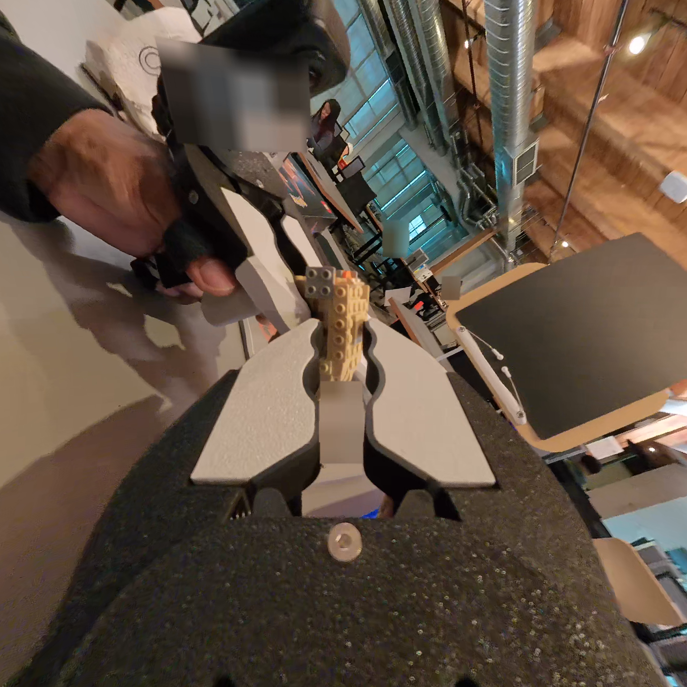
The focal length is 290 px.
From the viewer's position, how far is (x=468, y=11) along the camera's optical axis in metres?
3.648

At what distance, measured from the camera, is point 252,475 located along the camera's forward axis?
0.209ft

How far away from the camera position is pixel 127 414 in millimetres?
164

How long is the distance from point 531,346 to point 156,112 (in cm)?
62.3

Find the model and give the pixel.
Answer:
[344, 334]

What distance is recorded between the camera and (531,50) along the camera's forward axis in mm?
2702

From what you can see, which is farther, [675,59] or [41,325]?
[675,59]

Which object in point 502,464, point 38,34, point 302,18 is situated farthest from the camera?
point 38,34

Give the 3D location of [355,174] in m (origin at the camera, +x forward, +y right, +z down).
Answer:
(3.348, 0.143, -1.960)

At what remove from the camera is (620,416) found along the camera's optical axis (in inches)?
18.63

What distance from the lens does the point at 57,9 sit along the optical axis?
351 millimetres

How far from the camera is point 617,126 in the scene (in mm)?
2747

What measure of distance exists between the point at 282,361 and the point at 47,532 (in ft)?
0.402

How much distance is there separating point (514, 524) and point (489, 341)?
58.7cm

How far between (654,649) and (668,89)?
431.5 cm

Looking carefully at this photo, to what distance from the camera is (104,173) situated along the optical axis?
0.500 ft

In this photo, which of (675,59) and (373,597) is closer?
(373,597)

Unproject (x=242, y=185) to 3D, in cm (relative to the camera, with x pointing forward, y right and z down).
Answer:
(16.4, -5.8, -9.0)
